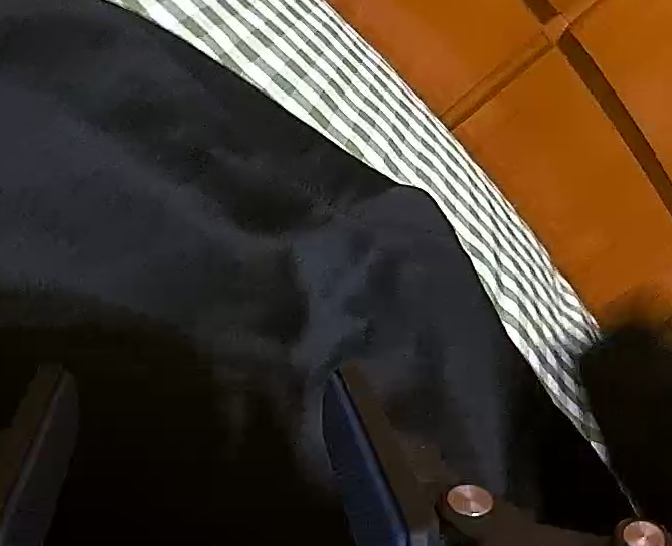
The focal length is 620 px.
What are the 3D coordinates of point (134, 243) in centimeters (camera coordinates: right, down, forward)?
(-6.0, -0.8, 17.9)

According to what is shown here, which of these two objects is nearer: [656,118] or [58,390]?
[58,390]

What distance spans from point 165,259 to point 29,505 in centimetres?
11.4

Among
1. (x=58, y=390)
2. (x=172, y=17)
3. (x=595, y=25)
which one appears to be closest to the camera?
(x=58, y=390)

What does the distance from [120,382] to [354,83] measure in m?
0.336

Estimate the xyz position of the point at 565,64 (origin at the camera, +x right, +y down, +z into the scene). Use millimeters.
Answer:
(219, -181, 520)

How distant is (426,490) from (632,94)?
55.2 centimetres

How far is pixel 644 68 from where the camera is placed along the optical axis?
50.8 centimetres

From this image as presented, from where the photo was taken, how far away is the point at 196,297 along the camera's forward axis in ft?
0.612

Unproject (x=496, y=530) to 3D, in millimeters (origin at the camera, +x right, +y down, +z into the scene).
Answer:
(23, 34, 76)

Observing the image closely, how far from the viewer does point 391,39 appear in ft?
1.735

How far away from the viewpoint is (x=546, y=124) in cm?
55.9

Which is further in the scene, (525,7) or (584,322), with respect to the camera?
(584,322)

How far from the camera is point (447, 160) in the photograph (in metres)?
0.514

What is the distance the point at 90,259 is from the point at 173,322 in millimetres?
31

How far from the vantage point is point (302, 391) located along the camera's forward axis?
0.195 m

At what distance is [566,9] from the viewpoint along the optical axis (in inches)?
19.17

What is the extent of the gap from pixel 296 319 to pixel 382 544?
0.128 m

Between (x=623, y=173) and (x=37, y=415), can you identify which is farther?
(x=623, y=173)

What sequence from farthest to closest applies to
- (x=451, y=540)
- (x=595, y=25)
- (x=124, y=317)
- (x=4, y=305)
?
(x=595, y=25) → (x=124, y=317) → (x=4, y=305) → (x=451, y=540)

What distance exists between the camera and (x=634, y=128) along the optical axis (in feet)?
1.793

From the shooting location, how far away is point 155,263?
0.594 feet

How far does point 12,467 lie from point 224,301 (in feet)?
0.384
